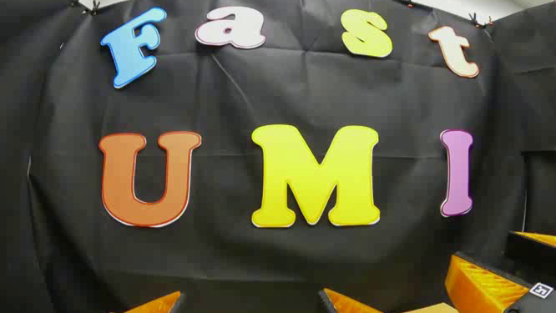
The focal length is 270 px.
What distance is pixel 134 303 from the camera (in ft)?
1.807

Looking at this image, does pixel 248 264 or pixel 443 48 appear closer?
pixel 248 264

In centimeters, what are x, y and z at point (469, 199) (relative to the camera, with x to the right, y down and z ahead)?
(59.8, 12.4, 66.3)

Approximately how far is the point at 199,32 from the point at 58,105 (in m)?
0.514

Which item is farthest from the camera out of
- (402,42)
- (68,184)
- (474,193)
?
(402,42)

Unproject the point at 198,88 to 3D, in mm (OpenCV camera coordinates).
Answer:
(-215, -220, 695)

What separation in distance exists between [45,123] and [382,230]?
3.440 ft

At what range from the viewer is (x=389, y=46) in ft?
2.614

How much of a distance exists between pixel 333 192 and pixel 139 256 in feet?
1.790

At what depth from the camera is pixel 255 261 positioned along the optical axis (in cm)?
60.8

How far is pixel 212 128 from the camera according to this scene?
67.7 cm

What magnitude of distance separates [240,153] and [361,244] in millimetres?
409

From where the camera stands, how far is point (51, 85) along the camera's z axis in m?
0.610

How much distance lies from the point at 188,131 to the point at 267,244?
1.267 feet

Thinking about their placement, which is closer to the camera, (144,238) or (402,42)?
(144,238)

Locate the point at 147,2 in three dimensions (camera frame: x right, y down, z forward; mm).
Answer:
(-455, -674, 745)

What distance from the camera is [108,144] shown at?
63.8 centimetres

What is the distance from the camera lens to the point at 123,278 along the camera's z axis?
1.845 ft

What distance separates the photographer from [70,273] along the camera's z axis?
529mm

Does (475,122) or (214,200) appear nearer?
(214,200)

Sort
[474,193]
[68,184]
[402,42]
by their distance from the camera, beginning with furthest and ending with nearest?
[402,42] > [474,193] > [68,184]

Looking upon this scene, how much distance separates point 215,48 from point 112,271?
784 millimetres

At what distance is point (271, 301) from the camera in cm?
58.8
